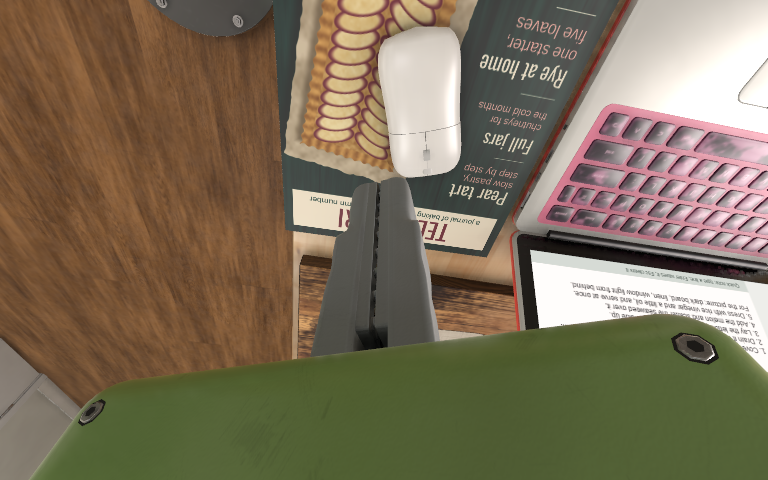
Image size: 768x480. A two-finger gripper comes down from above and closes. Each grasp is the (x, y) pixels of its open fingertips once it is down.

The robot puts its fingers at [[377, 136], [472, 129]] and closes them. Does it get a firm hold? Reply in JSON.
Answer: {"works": true}

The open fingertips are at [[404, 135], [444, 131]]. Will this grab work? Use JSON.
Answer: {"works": false, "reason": "too_narrow"}

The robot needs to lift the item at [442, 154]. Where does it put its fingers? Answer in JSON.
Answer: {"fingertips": [[373, 117], [472, 101]]}

